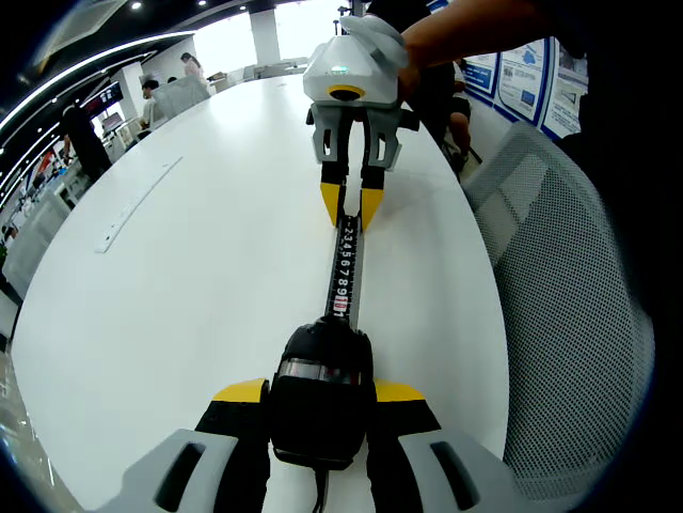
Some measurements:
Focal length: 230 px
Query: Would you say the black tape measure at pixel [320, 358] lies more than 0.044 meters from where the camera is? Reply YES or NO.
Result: YES.
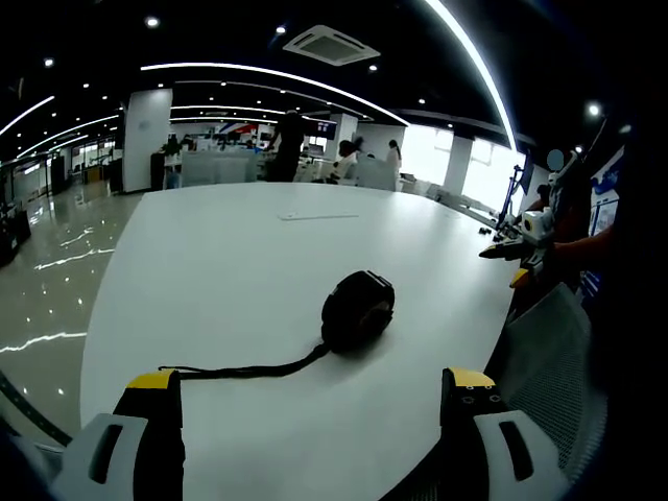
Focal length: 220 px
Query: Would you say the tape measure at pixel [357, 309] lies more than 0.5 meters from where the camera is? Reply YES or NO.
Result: NO.
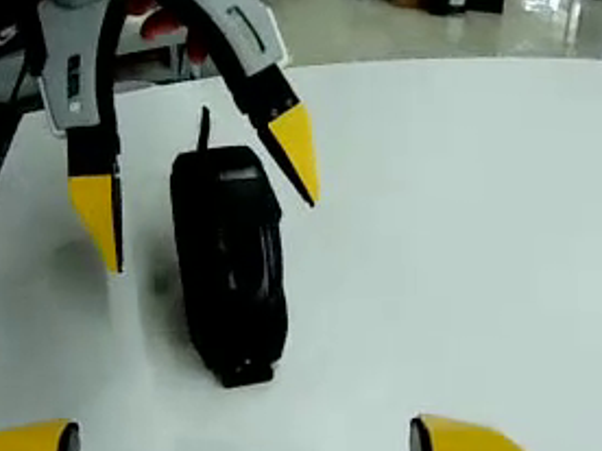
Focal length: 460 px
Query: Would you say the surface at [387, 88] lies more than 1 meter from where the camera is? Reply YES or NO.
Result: NO.
